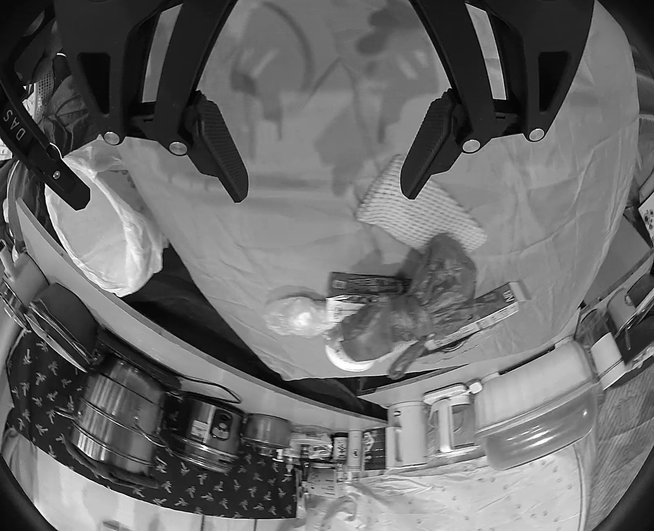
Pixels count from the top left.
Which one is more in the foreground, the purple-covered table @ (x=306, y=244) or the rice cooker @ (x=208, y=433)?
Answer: The nearer one is the purple-covered table.
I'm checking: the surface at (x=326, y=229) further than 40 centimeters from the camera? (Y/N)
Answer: N.
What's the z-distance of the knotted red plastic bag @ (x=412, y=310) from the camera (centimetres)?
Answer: Somewhere near 22.4 centimeters.
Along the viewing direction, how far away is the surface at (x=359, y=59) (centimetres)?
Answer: It's about 14.1 centimeters away.
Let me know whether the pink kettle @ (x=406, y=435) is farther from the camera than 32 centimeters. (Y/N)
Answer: Y.
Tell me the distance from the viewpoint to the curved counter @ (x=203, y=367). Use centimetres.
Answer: Estimated at 50.1 centimeters.
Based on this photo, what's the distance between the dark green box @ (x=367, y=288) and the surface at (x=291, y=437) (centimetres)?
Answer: Around 81.8 centimeters, point to point.
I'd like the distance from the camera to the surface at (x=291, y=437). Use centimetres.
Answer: It's roughly 78.2 centimeters from the lens.
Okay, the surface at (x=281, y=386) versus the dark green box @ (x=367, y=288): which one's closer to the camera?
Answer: The dark green box @ (x=367, y=288) is in front.
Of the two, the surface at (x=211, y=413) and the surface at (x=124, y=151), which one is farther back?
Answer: The farther one is the surface at (x=211, y=413).
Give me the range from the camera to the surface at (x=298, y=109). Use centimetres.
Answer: Approximately 17.5 centimeters.
